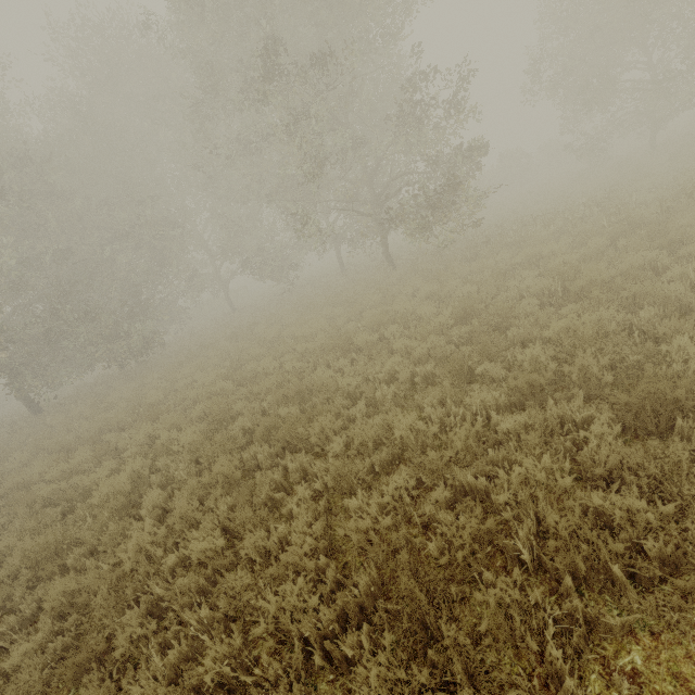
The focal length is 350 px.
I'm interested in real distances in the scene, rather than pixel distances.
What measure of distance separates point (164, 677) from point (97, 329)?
17.9 metres

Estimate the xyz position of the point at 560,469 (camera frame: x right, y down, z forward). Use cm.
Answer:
(213, 122, 347)

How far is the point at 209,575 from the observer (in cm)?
411

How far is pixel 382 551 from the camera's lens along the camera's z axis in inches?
144

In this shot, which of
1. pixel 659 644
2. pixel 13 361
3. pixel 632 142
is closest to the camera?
pixel 659 644

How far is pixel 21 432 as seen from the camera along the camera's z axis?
14.4 metres

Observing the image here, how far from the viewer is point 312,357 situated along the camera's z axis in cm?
944

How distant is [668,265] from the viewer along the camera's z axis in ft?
21.5

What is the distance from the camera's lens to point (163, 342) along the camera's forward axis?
822 inches

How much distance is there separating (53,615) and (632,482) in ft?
22.5

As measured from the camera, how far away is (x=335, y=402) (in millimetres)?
6594

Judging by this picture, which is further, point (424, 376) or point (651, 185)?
point (651, 185)

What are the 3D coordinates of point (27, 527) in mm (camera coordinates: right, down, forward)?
(-5730, 3220, 6227)

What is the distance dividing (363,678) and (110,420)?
11.6m

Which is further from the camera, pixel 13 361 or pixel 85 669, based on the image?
pixel 13 361

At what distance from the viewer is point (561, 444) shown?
361 cm

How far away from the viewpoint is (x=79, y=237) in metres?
16.2

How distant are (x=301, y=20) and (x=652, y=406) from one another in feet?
55.0

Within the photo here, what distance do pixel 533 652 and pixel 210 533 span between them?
3583mm

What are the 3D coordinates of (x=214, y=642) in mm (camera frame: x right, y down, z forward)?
(-1241, 2751, 3242)

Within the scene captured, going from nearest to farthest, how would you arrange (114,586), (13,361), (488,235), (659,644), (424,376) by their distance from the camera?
(659,644), (114,586), (424,376), (488,235), (13,361)

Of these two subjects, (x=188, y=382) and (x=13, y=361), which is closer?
(x=188, y=382)

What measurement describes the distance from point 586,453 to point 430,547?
183 cm
